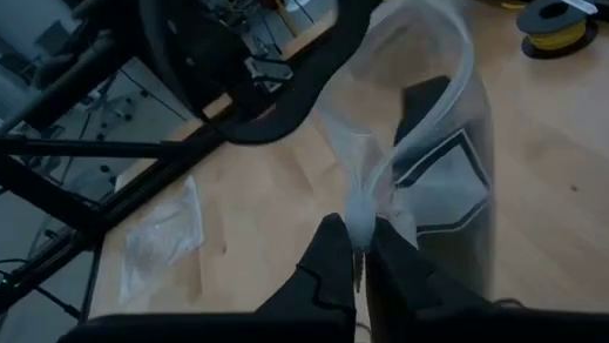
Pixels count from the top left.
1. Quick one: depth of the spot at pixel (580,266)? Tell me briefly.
It's roughly 248 millimetres from the lens.
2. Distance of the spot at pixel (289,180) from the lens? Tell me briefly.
Roughly 487 millimetres.
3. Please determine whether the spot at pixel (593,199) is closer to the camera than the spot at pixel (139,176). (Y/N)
Y
